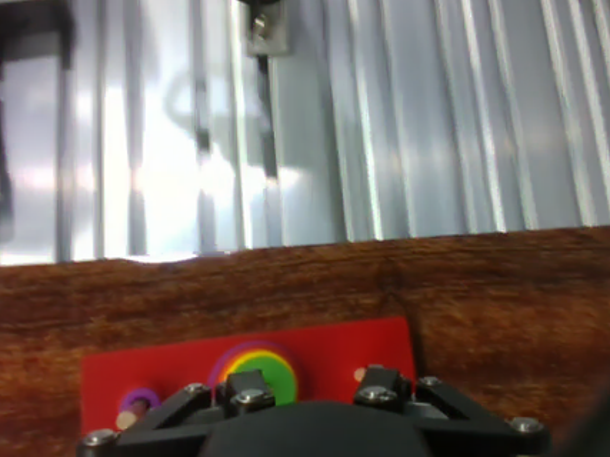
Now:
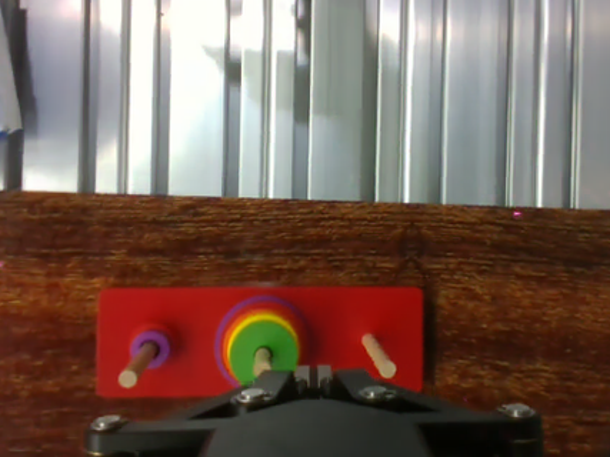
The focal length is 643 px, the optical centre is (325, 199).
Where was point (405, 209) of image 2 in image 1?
[378, 246]
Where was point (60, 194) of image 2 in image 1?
[37, 266]
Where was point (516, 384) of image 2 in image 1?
[510, 405]
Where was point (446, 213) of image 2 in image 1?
[417, 246]
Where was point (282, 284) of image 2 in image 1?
[268, 331]
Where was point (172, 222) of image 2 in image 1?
[151, 282]
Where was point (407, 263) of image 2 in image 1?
[388, 297]
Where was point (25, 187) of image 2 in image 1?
[0, 263]
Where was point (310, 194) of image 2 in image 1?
[286, 242]
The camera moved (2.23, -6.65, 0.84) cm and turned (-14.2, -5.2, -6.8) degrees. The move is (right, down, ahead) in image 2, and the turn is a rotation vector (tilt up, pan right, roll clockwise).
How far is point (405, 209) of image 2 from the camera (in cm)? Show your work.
Same point in image 1: (378, 246)
Lens distortion: small
With the camera's turn undone = (378, 246) rotated by (14.2, 5.2, 6.8) degrees = (442, 95)
Parallax in y = 95 - 209 = -114 px
Pixels from centre = 95 - 199 = -104 px
Depth = (focal length * move down - pixels from centre * move ahead) / parallax = (643 * (-6.65) - (-104) * 0.84) / (-114) = (-4275.95 - (-87.36)) / (-114) = -4188.59 / (-114) = 36.7 cm
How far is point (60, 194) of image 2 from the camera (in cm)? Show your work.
Same point in image 1: (37, 266)
Lens distortion: small
With the camera's turn undone = (37, 266) rotated by (14.2, 5.2, 6.8) degrees = (106, 76)
Parallax in y = 76 - 194 = -118 px
Pixels from centre = 76 - 199 = -123 px
Depth = (focal length * move down - pixels from centre * move ahead) / parallax = (643 * (-6.65) - (-123) * 0.84) / (-118) = (-4275.95 - (-103.32)) / (-118) = -4172.63 / (-118) = 35.4 cm
